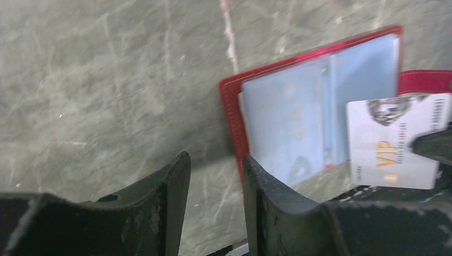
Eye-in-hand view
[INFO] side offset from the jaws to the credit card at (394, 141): Right: 4.9in.
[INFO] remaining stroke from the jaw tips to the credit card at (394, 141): 0.6in.
